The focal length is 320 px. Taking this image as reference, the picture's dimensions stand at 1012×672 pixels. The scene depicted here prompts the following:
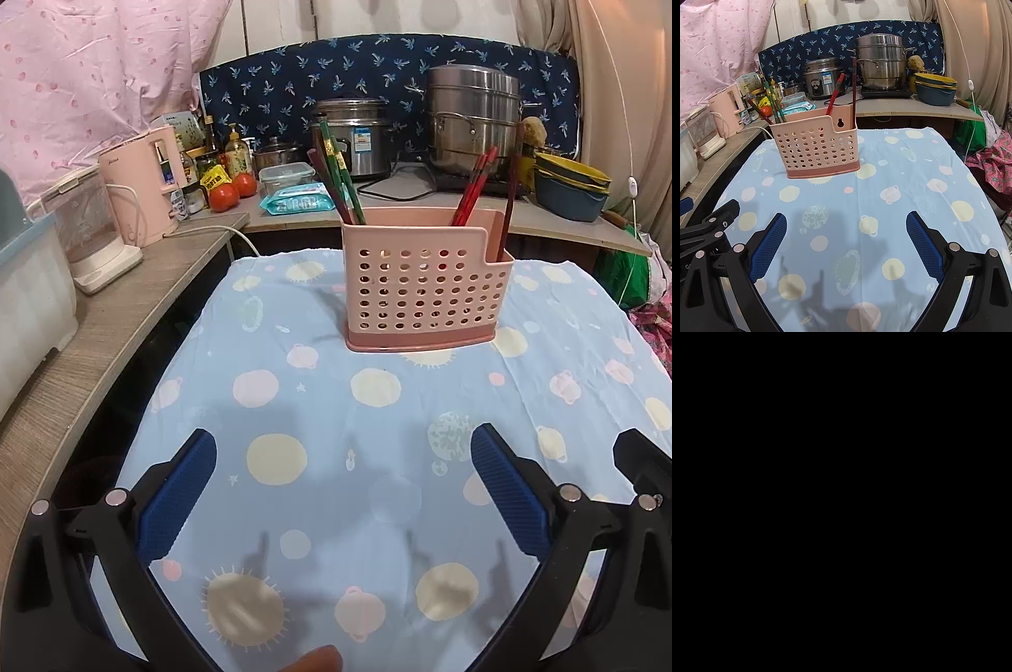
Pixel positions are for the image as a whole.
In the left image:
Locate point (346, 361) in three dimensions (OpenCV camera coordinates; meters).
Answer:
(0.011, 0.027, 0.341)

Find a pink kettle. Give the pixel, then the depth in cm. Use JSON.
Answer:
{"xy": [143, 192], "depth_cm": 52.5}

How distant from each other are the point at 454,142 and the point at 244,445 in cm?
82.9

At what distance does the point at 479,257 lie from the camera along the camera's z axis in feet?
0.933

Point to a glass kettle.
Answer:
(91,233)

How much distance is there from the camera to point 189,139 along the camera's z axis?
0.915 m

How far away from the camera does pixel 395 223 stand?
0.321m

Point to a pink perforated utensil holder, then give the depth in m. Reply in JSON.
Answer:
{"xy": [423, 282], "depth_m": 0.301}

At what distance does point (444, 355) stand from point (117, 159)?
2.269 feet

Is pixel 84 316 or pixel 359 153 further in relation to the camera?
pixel 359 153

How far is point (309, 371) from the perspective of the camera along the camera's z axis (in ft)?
1.086

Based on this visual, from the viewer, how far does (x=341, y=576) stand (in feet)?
0.590

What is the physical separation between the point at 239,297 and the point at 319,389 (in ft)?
0.699

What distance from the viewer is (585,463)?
0.213 m

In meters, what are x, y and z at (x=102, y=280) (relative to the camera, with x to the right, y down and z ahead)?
(-0.413, -0.098, 0.446)

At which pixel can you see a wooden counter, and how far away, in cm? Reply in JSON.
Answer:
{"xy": [97, 331], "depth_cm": 35.6}

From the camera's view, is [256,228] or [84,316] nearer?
[84,316]

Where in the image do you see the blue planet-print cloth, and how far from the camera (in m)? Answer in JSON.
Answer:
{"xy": [365, 466], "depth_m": 0.250}

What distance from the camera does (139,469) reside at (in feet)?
0.812

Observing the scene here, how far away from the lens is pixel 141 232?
561 mm

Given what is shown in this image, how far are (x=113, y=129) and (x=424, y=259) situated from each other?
2.909ft

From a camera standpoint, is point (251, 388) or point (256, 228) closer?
point (251, 388)
